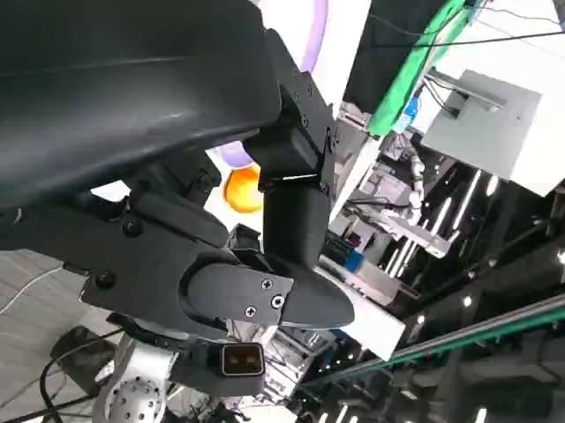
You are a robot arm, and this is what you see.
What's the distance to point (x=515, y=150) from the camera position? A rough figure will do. About 121 centimeters
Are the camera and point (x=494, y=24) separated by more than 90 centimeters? Yes
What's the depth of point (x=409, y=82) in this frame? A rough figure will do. About 86 centimeters
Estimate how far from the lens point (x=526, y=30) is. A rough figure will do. About 137 centimeters
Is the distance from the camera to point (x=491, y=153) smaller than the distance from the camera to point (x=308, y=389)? Yes
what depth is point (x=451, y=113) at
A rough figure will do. About 127 centimeters
